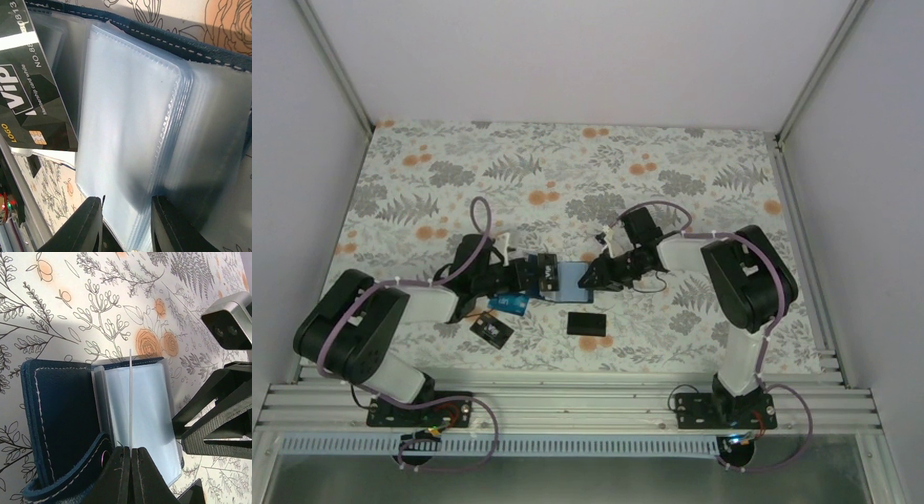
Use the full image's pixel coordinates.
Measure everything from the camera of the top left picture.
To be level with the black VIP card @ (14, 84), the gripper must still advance 4 centimetres.
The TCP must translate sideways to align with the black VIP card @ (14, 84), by 6 centimetres to the left.
